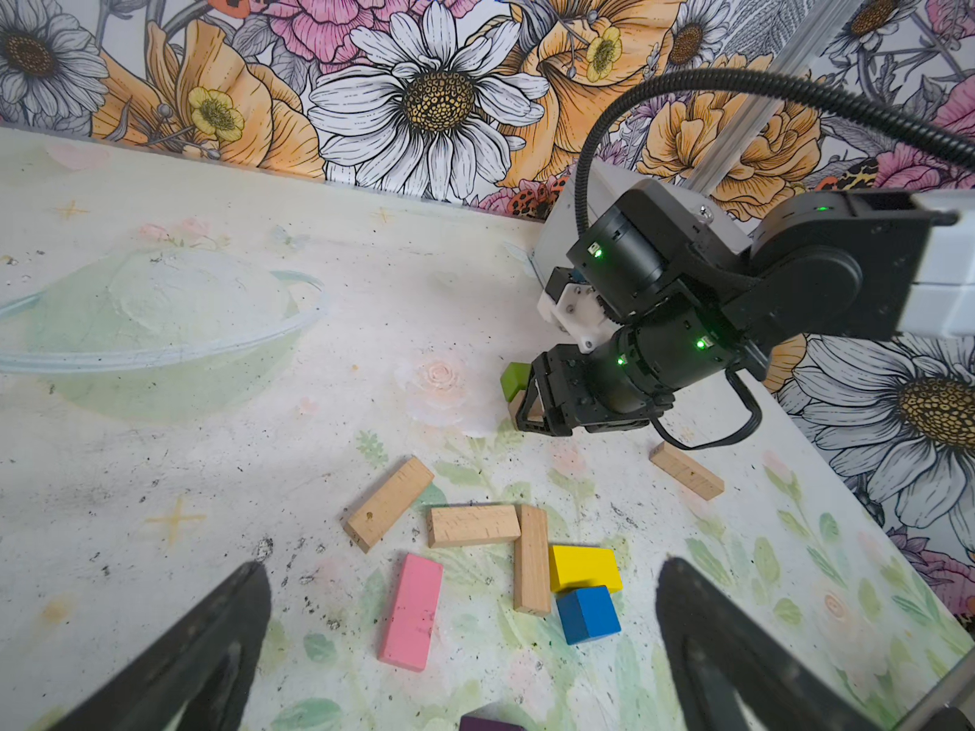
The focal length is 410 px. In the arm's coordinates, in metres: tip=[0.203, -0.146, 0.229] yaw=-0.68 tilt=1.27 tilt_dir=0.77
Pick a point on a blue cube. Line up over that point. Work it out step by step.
Blue cube: at (588, 615)
Where the gripper would land: (330, 714)
Error right in the image ≈ 0.168 m
Error up in the image ≈ 0.052 m
Image right, in the arm's axes = (cos(yaw), sin(yaw)) = (cos(-0.68), sin(-0.68)) = (0.778, -0.629)
Image up, in the arm's axes = (-sin(yaw), cos(yaw)) = (0.629, 0.778)
Move = error right × image right + error up × image up = 0.168 × (0.778, -0.629) + 0.052 × (0.629, 0.778) = (0.163, -0.065) m
Target = tip + move = (0.203, -0.146) + (0.163, -0.065) = (0.366, -0.211) m
Distance to move = √(0.163² + (-0.065)²) = 0.175 m
Lined up before the move (within 0.02 m)? 0.175 ≥ 0.02, so no
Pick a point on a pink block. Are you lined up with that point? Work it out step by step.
Pink block: at (414, 610)
Where the gripper would land: (330, 714)
Error right in the image ≈ 0.041 m
Error up in the image ≈ 0.049 m
Image right, in the arm's axes = (cos(yaw), sin(yaw)) = (cos(-0.68), sin(-0.68)) = (0.778, -0.629)
Image up, in the arm's axes = (-sin(yaw), cos(yaw)) = (0.629, 0.778)
Move = error right × image right + error up × image up = 0.041 × (0.778, -0.629) + 0.049 × (0.629, 0.778) = (0.063, 0.012) m
Target = tip + move = (0.203, -0.146) + (0.063, 0.012) = (0.266, -0.134) m
Distance to move = √(0.063² + 0.012²) = 0.064 m
Lined up (within 0.02 m)? 0.064 ≥ 0.02, so no
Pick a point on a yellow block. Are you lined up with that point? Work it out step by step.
Yellow block: at (584, 567)
Where the gripper would land: (330, 714)
Error right in the image ≈ 0.182 m
Error up in the image ≈ 0.090 m
Image right, in the arm's axes = (cos(yaw), sin(yaw)) = (cos(-0.68), sin(-0.68)) = (0.778, -0.629)
Image up, in the arm's axes = (-sin(yaw), cos(yaw)) = (0.629, 0.778)
Move = error right × image right + error up × image up = 0.182 × (0.778, -0.629) + 0.090 × (0.629, 0.778) = (0.198, -0.044) m
Target = tip + move = (0.203, -0.146) + (0.198, -0.044) = (0.401, -0.190) m
Distance to move = √(0.198² + (-0.044)²) = 0.203 m
Lined up (within 0.02 m)? 0.203 ≥ 0.02, so no
